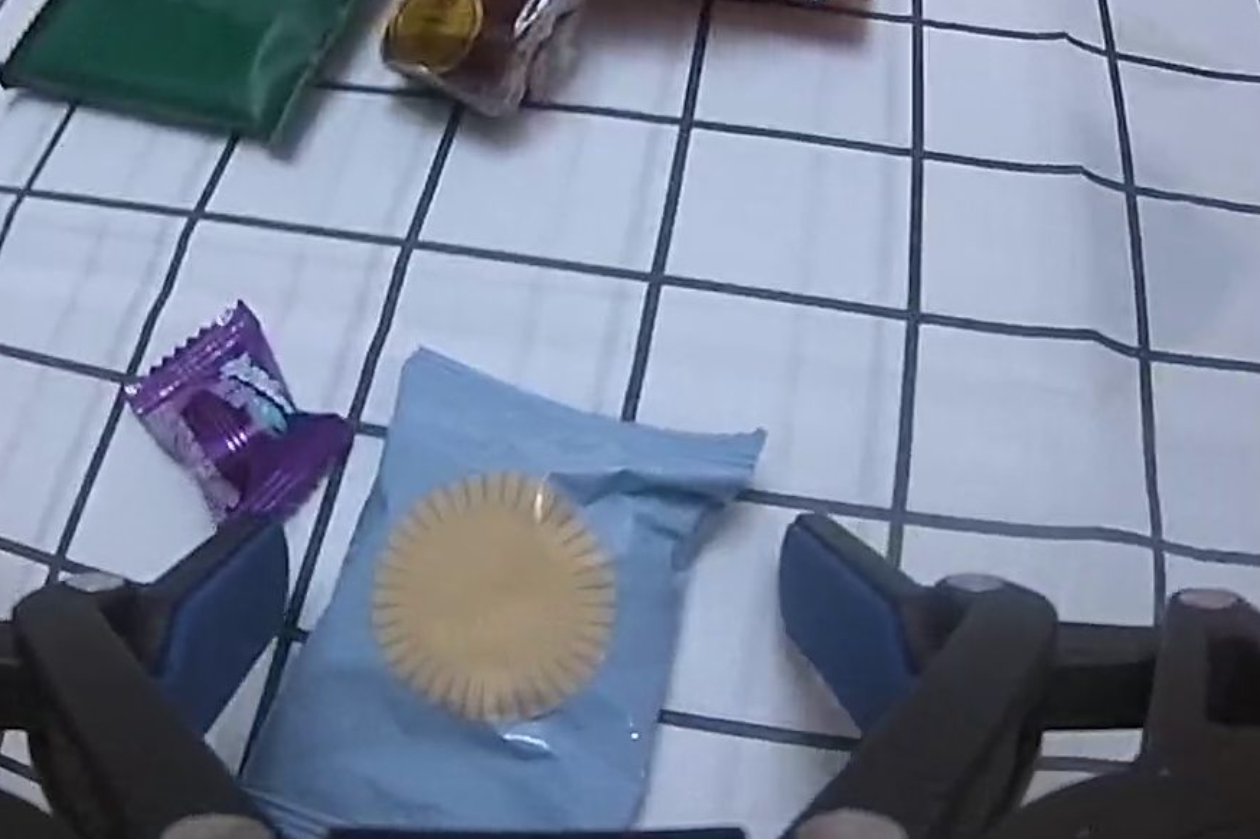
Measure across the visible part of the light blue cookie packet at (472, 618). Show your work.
True size ~ 5.3 cm
Endpoints: (340, 573), (666, 686)
Size in the image = sqrt((666 - 340)**2 + (686 - 573)**2) = 345 px
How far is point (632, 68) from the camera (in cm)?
22.4
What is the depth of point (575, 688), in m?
0.146
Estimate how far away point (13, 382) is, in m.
0.199
